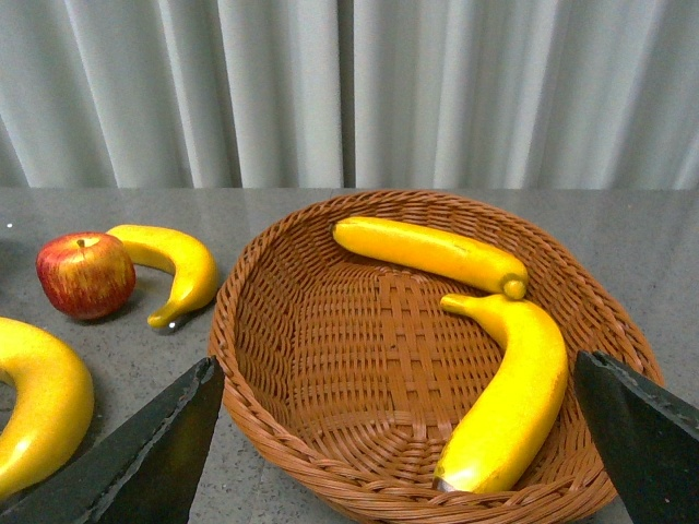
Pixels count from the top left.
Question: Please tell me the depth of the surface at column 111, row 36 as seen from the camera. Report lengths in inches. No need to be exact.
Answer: It's roughly 23 in from the lens.

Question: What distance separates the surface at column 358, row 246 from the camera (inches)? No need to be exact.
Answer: Looks like 16 in.

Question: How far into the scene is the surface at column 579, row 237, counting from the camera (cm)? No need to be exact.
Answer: 51 cm from the camera.

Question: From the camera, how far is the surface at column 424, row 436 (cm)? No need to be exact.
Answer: Its depth is about 26 cm.

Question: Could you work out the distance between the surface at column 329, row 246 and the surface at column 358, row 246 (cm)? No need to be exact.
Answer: ~3 cm

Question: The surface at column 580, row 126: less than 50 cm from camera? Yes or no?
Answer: No

